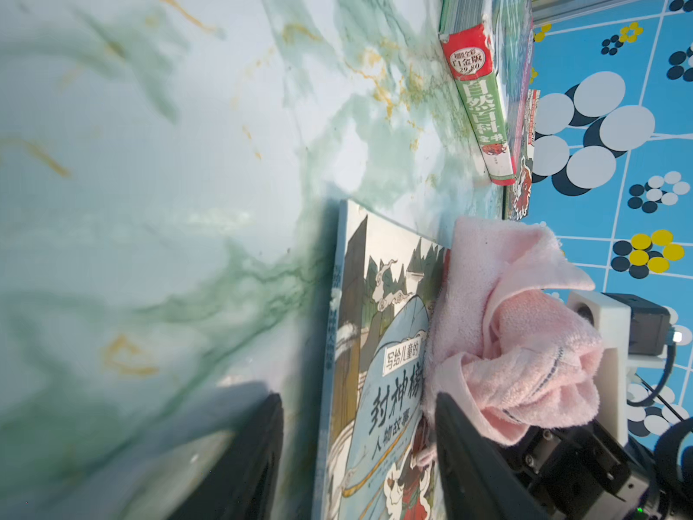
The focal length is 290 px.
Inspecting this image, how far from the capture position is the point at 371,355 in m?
0.136

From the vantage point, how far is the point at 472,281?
0.197 m

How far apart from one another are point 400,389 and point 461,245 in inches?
3.89

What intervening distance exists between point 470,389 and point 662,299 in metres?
0.623

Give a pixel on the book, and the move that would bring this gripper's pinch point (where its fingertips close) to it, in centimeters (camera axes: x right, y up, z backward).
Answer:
(386, 342), offset (1.9, 0.7, -5.3)

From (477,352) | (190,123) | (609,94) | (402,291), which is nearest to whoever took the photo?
(190,123)

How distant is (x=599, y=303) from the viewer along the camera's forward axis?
186mm

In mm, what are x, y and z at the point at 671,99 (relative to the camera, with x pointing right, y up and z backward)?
(578, 268, -487)

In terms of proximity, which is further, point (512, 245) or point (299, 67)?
point (512, 245)

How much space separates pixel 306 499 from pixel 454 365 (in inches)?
4.23

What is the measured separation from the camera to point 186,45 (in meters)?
0.064

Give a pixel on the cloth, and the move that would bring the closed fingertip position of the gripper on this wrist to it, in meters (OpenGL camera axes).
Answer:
(508,338), offset (0.097, 0.001, -0.082)

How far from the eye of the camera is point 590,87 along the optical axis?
548 millimetres

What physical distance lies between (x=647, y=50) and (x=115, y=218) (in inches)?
32.14

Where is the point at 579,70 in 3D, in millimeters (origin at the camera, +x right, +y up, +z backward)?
(468, 357, -554)

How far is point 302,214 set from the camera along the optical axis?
100 mm

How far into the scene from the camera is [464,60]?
19.6 cm

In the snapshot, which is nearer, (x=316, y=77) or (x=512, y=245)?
(x=316, y=77)

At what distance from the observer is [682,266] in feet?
1.669
